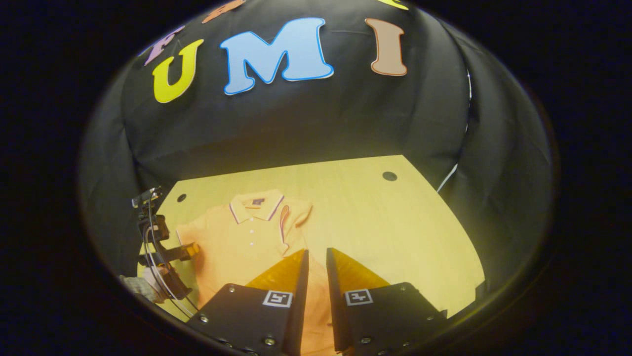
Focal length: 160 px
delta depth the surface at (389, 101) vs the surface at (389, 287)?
approximately 398 millimetres

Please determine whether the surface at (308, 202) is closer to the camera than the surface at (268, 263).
no

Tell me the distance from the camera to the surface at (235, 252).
approximately 325 millimetres

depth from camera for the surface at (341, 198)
approximately 473 millimetres

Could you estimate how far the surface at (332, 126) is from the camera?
approximately 533 millimetres

